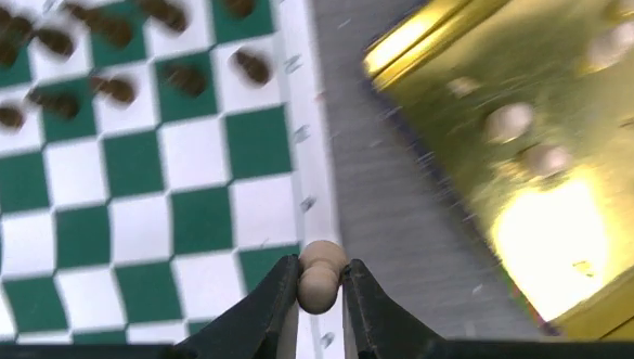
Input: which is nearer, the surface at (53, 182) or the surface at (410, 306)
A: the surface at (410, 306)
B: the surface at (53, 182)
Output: A
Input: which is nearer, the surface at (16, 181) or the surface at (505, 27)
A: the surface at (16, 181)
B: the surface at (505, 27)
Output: B
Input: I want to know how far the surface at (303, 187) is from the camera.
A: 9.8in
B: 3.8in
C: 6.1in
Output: A
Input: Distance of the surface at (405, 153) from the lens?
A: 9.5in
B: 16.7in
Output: A
